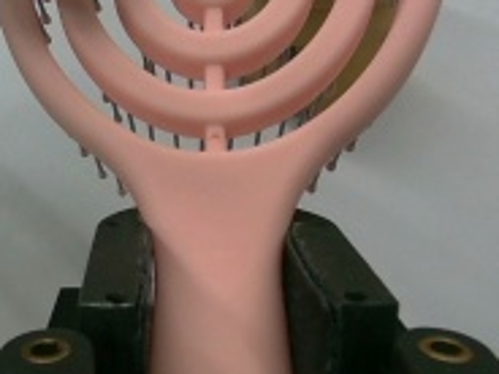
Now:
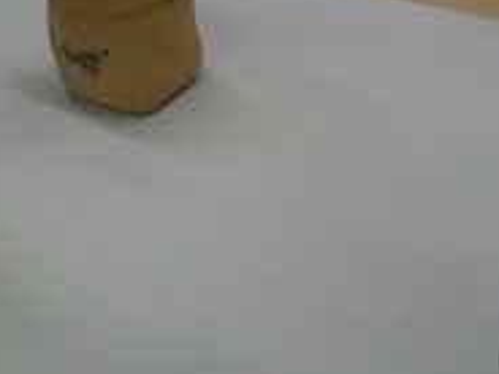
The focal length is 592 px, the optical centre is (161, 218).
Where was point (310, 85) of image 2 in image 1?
out of view
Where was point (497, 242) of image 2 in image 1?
out of view
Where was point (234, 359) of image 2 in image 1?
out of view
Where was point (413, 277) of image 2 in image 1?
out of view
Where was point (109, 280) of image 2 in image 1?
hidden
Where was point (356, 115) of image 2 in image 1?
out of view
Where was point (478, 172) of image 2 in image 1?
out of view
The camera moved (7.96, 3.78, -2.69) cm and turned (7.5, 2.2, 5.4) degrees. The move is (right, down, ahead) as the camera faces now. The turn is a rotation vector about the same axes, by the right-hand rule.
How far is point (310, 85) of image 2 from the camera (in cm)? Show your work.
Match in image 1: out of view, so can't triangulate
Depth by eye ≈ 31.6 cm
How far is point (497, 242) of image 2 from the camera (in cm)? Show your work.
Match in image 1: out of view, so can't triangulate
Depth by eye ≈ 22.1 cm
